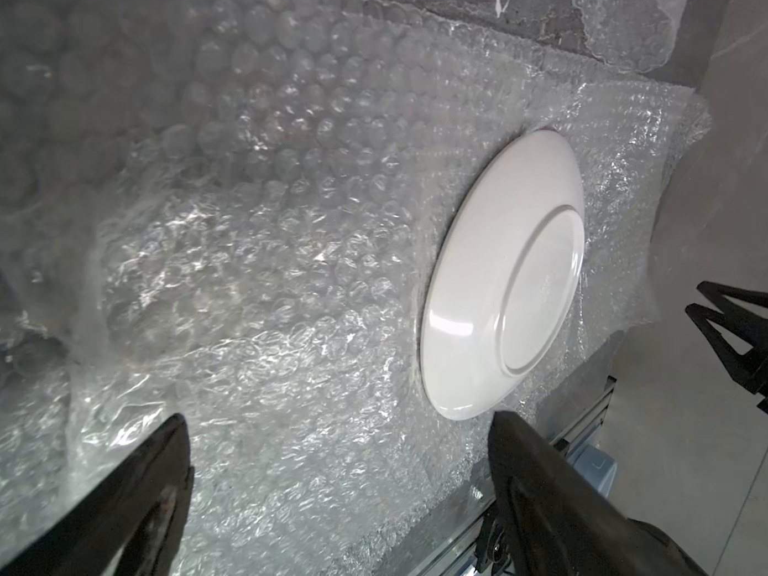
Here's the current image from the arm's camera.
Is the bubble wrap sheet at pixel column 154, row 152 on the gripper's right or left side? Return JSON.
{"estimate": "left"}

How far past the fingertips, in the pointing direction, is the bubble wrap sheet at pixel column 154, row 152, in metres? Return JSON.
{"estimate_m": 0.038}

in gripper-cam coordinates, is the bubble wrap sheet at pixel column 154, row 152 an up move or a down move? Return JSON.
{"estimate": "up"}

